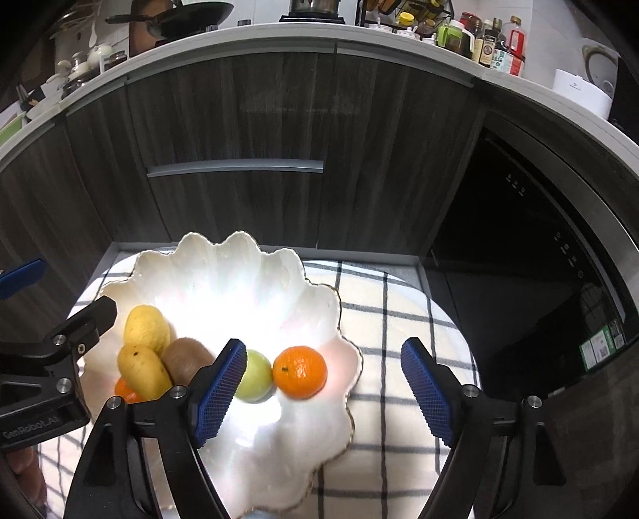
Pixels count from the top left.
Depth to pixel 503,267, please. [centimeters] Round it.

45 centimeters

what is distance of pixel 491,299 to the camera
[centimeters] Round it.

49 centimeters

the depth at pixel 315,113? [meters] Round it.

0.53 meters

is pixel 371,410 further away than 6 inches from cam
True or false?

true

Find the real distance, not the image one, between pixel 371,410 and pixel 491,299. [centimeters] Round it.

45 centimeters

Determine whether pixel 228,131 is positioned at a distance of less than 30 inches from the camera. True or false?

true

